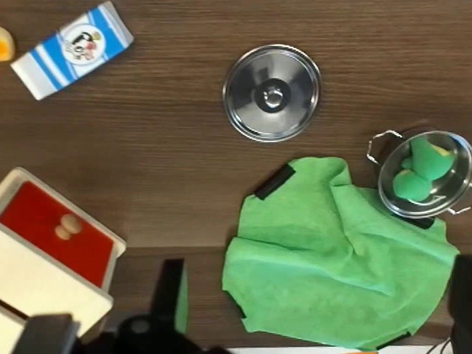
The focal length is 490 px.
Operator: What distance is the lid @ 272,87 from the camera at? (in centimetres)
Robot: 48.6 cm or so.
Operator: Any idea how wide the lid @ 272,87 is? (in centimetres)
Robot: My estimate is 9.6 cm.
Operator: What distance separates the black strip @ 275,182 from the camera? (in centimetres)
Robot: About 53.0 cm from the camera.
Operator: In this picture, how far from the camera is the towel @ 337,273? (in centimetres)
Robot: Looks like 58.8 cm.
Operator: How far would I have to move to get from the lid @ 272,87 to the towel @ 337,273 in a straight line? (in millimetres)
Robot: Around 237 mm, point to point.
